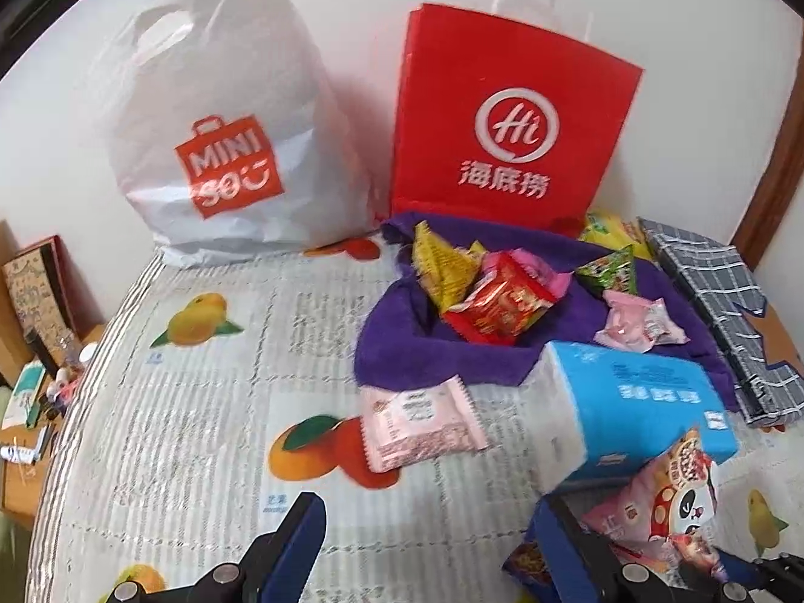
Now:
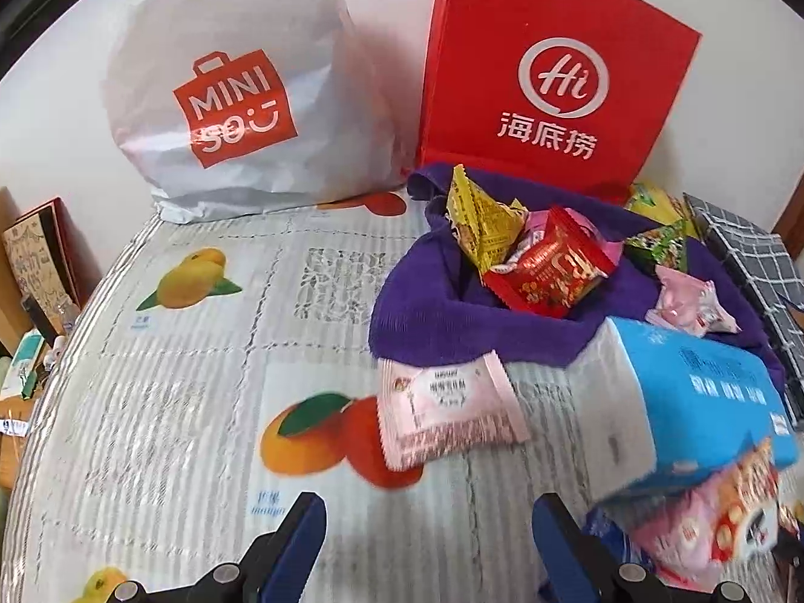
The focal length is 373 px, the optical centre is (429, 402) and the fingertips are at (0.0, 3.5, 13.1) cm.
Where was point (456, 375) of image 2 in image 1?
[423, 397]
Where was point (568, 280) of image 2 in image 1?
[515, 314]
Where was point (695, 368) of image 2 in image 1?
[624, 378]
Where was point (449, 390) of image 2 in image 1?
[419, 408]
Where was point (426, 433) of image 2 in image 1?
[402, 443]
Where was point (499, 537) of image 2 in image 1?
[464, 525]
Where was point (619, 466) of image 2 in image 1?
[560, 463]
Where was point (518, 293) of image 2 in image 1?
[473, 327]
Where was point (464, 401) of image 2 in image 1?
[431, 417]
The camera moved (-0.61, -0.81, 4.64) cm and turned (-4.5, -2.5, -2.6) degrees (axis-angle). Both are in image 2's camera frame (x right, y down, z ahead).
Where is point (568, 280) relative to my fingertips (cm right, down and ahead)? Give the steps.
Match in image 1: (515, 314)
Lens distortion: too large to triangulate
Depth by eye ≈ 19.6 cm
Right of the camera ≈ 8.0 cm
Down from the camera ≈ -7.0 cm
Offset = (right, down, depth) - fingertips = (8.0, -7.0, 19.6) - (0.0, 3.5, 13.1) = (8.0, -10.5, 6.5) cm
Would the fingertips close on that exact spot? no
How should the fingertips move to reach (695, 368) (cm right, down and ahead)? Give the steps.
Match in image 1: (624, 378)
Lens distortion: too large to triangulate
Depth by eye ≈ 16.2 cm
Right of the camera ≈ 14.3 cm
Down from the camera ≈ -1.9 cm
Offset = (right, down, depth) - fingertips = (14.3, -1.9, 16.2) - (0.0, 3.5, 13.1) = (14.3, -5.4, 3.1) cm
Would the fingertips close on that exact spot? no
